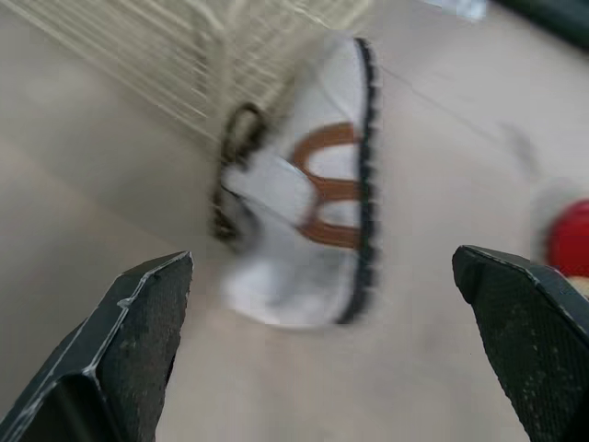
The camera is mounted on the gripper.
Distance from the spot at pixel (280,193) to the spot at pixel (108,53), in millimeters?
178 mm.
What's the distance from my viewpoint to the spot at pixel (467,288), in millimeters?
94 mm.
am i right that the spot at pixel (363,192) is further from camera than the spot at pixel (531,308)
Reply YES or NO.
YES.
Which is the more faraway one, the spot at pixel (209,228) or the spot at pixel (280,193)?
The spot at pixel (209,228).
When you look at this picture and think about how far things are from the camera, which would you say is nearer, the spot at pixel (108,53) or the spot at pixel (98,330)?
The spot at pixel (98,330).
distance from the spot at pixel (467,288) to the spot at pixel (98,330), in millimeters?
86 mm.
What distance is there between the spot at pixel (531,308) and the spot at pixel (363,192), in millimeters?
99 mm.
